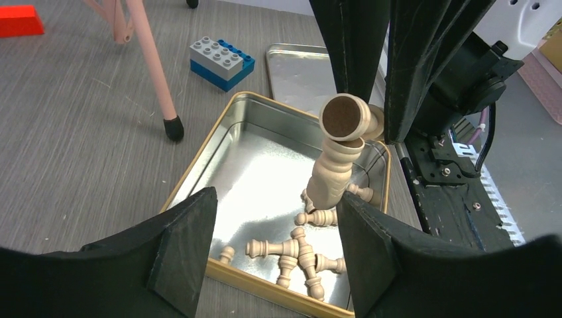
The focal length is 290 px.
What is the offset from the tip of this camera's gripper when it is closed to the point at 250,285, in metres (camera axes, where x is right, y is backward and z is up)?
(-0.021, -0.080, -0.083)

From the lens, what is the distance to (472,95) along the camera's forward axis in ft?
1.03

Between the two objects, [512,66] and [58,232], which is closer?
[58,232]

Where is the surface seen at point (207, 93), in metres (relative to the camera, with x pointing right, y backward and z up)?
(-0.099, -0.383, 0.088)

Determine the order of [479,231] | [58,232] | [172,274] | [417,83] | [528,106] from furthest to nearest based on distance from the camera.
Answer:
[528,106] > [479,231] > [58,232] > [417,83] > [172,274]

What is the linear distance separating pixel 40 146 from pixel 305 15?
46.6cm

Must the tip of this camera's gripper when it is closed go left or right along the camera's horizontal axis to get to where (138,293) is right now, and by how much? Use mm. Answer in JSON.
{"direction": "left", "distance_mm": 31}

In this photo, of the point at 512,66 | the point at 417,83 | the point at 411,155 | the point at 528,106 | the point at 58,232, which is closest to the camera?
the point at 417,83

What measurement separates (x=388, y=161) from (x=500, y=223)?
18.2 centimetres

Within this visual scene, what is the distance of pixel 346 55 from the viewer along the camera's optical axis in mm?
111

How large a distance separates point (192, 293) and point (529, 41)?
0.36 meters

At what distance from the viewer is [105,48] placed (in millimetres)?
392

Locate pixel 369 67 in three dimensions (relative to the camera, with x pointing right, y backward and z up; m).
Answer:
(0.038, -0.121, 0.039)

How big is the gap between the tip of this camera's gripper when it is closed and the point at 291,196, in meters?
0.17

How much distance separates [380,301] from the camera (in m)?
0.09

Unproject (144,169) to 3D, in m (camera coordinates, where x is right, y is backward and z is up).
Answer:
(-0.146, -0.304, -0.011)

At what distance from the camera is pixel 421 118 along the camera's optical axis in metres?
0.39

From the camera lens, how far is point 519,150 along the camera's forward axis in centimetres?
44.1

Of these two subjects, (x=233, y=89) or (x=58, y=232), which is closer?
(x=58, y=232)

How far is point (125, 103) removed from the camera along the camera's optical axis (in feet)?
1.14

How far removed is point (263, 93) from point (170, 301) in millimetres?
345

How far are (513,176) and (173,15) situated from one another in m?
0.57

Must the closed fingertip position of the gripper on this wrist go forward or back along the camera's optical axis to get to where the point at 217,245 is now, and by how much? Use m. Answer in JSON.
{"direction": "forward", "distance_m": 0.122}

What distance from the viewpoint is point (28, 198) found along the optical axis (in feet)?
0.87

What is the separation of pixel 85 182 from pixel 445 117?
1.391 ft

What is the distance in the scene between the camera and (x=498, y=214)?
36.1 centimetres
